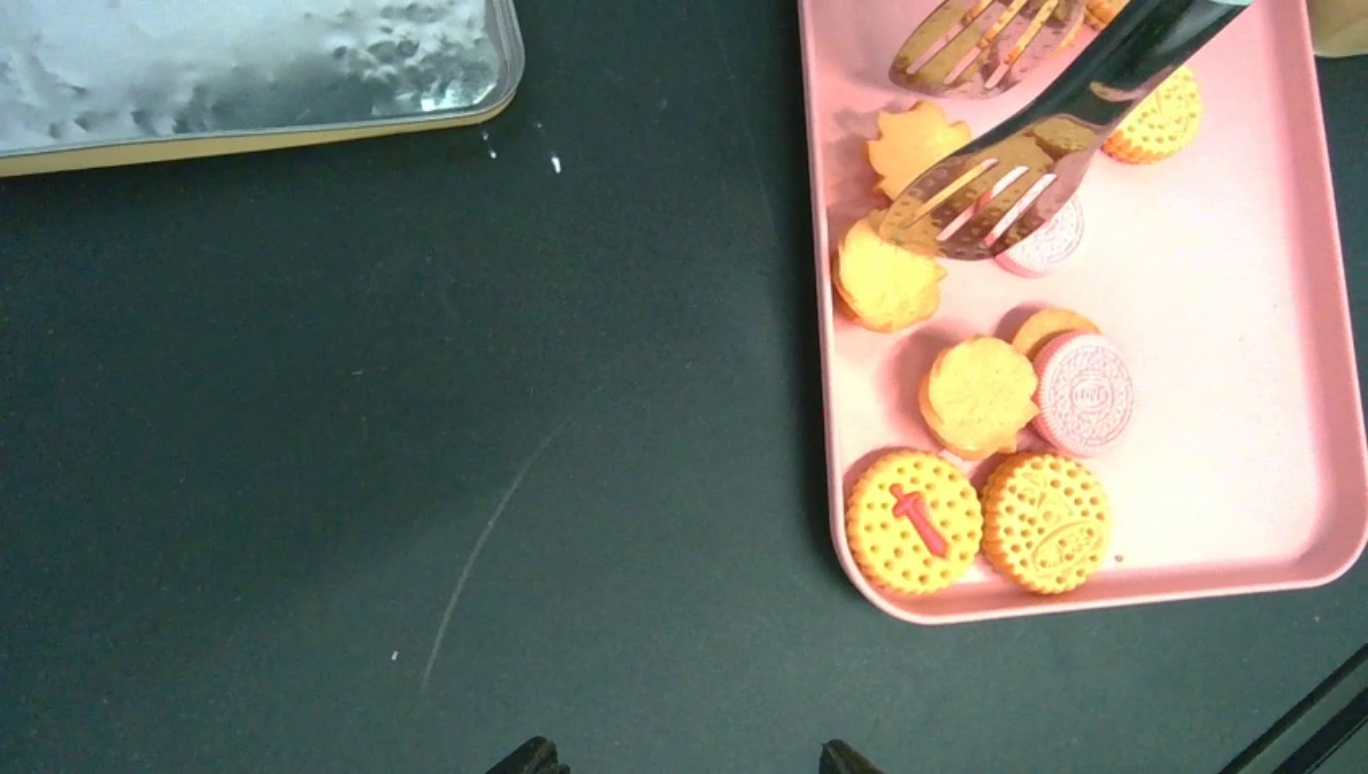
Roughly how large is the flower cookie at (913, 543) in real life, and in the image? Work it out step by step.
True size ≈ 4.7 cm
Edge pixels: (913, 450), (913, 594)
Size in pixels = 594 - 450 = 144 px
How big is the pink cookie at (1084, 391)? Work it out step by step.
True size ≈ 4.3 cm
Edge pixels: (1084, 332), (1084, 455)
Size in pixels = 455 - 332 = 123 px
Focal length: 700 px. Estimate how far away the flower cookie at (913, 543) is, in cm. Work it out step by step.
Distance = focal length · true size / size in pixels = 700 · 4.7 / 144 = 22.8 cm
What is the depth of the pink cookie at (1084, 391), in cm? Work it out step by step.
Distance = focal length · true size / size in pixels = 700 · 4.3 / 123 = 24.5 cm
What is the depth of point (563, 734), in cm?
21.5
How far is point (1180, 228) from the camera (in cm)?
27.5
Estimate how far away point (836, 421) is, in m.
0.23
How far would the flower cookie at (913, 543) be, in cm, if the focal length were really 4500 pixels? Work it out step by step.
Distance = focal length · true size / size in pixels = 4500 · 4.7 / 144 = 146.9 cm
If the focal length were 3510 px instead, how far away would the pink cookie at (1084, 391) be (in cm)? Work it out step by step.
Distance = focal length · true size / size in pixels = 3510 · 4.3 / 123 = 122.7 cm
